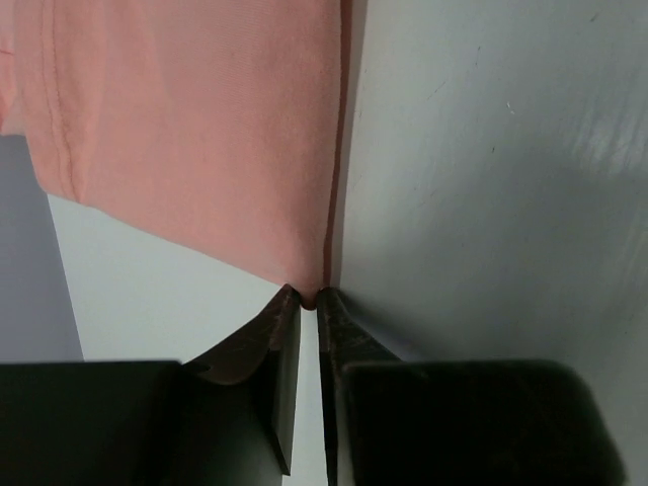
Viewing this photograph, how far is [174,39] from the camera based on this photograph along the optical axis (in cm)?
15.8

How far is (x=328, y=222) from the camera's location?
14.5 centimetres

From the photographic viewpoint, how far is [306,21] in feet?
0.390

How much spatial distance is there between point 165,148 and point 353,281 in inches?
4.39

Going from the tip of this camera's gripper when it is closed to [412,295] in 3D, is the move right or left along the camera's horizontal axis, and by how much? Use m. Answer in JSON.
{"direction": "right", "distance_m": 0.034}

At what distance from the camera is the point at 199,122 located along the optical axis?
16.4 centimetres

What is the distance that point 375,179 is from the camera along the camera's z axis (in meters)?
0.128

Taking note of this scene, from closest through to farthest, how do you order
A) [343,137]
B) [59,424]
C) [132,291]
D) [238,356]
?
[59,424]
[238,356]
[343,137]
[132,291]

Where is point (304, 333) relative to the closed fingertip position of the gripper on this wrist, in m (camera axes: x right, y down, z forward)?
(-0.004, 0.021, 0.024)

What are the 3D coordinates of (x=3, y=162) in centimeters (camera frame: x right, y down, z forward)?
(-32.9, -8.8, 39.9)

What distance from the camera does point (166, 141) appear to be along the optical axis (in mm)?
183

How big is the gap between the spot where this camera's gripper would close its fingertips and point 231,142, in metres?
0.066

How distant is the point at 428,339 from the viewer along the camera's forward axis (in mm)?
129

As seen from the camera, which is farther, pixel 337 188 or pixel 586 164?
pixel 337 188

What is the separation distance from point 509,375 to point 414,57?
9.8 cm

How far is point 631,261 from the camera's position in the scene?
0.086 meters

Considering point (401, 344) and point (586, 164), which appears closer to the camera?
point (586, 164)

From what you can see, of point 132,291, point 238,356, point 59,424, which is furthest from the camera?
point 132,291

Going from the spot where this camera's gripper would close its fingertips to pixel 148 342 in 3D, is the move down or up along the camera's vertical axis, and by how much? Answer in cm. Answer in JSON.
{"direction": "down", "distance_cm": 6.1}

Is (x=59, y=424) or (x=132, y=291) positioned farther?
(x=132, y=291)

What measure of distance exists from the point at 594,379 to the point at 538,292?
0.081 feet

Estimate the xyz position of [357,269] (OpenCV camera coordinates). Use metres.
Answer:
(0.011, 0.008, 0.143)

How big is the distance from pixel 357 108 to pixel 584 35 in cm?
6.1

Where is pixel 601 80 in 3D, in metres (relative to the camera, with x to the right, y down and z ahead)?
(0.057, -0.035, 0.081)

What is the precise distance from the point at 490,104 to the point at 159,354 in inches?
11.90

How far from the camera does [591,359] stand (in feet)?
0.316

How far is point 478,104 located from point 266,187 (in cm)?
8.0
